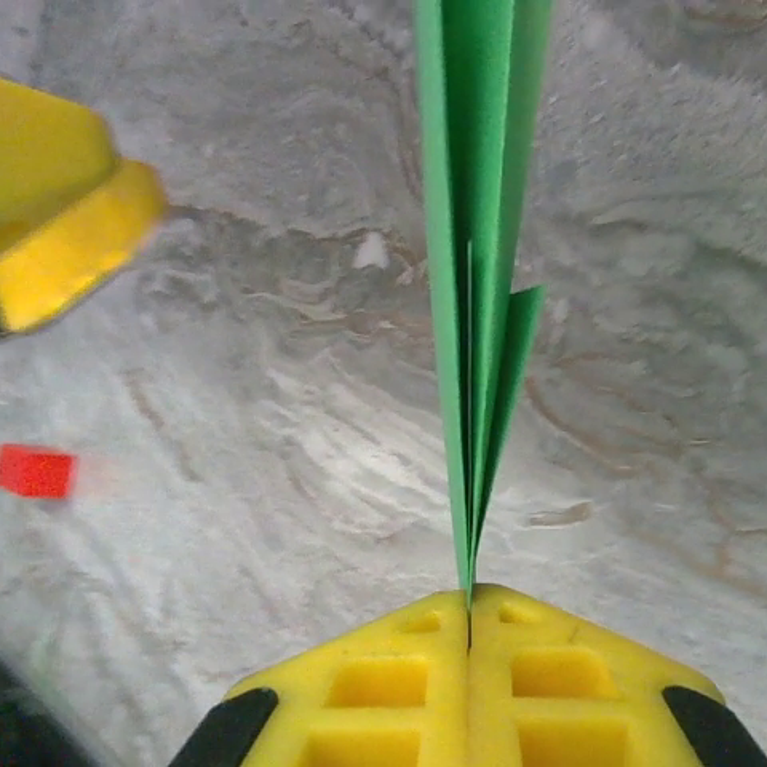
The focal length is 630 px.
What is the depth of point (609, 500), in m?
0.202
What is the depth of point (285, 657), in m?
0.282
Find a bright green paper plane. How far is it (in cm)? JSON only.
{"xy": [480, 47], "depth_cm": 8.8}
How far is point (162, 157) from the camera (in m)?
0.428
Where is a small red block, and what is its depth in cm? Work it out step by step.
Position in the image: (32, 472)
Opposite edges: (28, 495), (38, 448)
Apparent size = sqrt((38 - 28)^2 + (495 - 448)^2) = 48 px
Real size ≈ 3.2 cm
Depth = focal length * real size / apparent size = 630 * 3.2 / 48 = 42.0 cm
